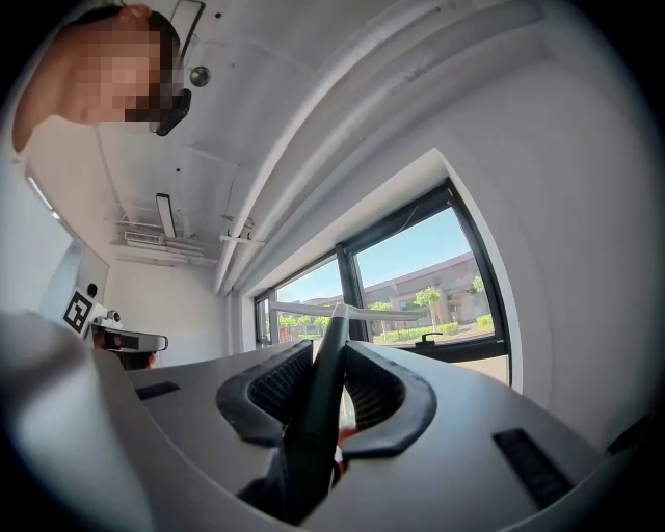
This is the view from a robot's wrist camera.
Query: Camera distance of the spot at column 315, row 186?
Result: 1.03 m
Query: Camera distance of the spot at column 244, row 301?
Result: 2.99 m
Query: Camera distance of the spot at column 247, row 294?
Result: 2.80 m
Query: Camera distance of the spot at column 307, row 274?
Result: 1.88 m
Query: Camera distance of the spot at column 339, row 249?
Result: 1.33 m
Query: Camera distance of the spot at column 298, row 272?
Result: 1.88 m
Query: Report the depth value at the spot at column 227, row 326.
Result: 3.10 m
